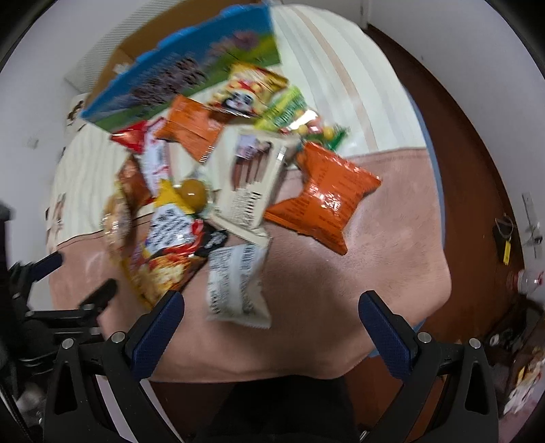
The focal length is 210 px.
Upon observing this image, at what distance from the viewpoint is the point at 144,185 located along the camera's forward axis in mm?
232

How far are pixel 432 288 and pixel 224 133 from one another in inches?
10.00

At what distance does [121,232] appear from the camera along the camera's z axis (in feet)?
0.708

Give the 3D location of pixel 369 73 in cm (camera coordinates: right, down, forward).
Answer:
(10.7, -16.9, 15.9)

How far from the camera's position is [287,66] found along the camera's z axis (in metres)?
0.196

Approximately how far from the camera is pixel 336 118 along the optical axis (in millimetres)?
175

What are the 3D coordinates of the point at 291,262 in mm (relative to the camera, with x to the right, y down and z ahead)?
(18, 26, 173)

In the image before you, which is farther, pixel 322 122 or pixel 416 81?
pixel 416 81

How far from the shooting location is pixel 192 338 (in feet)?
0.592

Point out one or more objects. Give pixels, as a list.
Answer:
- orange bag (324, 201)
- plastic bottle (527, 279)
- brown floor (477, 170)
- beige chocolate-stick packet (252, 177)
- pink blanket (340, 306)
- blue-and-green cardboard box (184, 75)

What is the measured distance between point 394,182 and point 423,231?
4.7 centimetres

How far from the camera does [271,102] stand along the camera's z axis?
19.4cm

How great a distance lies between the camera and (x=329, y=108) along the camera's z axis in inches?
6.95

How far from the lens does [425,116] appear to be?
36.59 inches

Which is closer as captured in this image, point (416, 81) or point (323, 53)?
point (323, 53)

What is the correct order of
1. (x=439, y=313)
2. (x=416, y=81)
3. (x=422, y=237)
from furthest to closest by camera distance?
(x=416, y=81) > (x=439, y=313) > (x=422, y=237)

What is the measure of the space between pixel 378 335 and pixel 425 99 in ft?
5.467

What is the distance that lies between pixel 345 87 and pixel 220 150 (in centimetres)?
14.7
